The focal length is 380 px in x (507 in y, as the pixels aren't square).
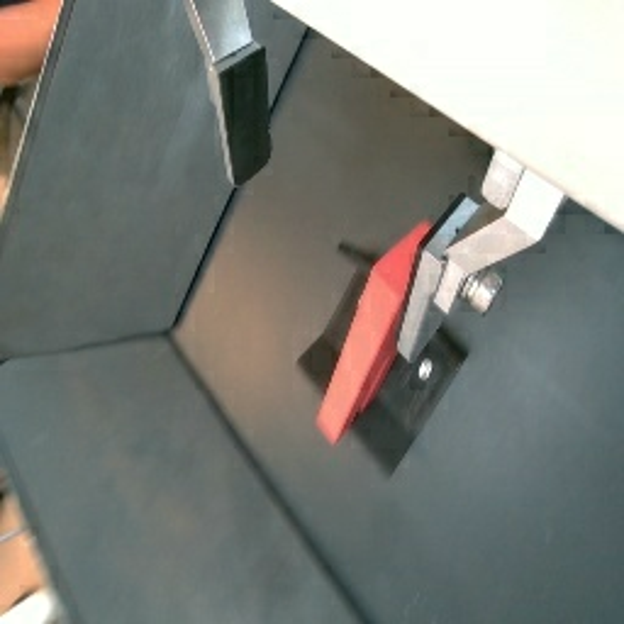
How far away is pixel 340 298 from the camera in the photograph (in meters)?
0.399

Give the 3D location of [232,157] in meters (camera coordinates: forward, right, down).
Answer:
(0.157, -0.030, -0.048)

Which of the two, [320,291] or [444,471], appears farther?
[320,291]

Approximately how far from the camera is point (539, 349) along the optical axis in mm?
318

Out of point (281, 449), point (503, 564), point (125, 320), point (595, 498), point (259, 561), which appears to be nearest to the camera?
point (595, 498)

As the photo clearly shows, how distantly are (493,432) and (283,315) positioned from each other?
0.743ft

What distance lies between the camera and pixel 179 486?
426 millimetres

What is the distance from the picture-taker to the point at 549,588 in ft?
1.032

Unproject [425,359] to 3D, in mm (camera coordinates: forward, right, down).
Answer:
(350, 111, 33)

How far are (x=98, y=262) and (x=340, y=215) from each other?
0.295 m

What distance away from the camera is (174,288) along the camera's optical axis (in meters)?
0.482

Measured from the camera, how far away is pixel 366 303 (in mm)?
247

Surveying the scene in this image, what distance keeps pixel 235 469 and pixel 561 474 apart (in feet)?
1.050

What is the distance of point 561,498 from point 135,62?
506 millimetres

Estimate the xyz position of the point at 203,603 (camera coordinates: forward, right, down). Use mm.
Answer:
(379, -102, 220)

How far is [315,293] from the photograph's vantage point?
0.411 metres

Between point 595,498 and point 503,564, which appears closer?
point 595,498

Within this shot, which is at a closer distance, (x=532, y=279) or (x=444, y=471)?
(x=532, y=279)

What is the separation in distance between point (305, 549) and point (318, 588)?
0.031 metres

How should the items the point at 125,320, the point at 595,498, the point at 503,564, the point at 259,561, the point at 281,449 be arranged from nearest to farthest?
the point at 595,498 → the point at 503,564 → the point at 259,561 → the point at 281,449 → the point at 125,320

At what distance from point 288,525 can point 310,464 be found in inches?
2.18

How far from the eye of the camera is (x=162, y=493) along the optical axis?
0.421m

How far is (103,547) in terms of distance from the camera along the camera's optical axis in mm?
395
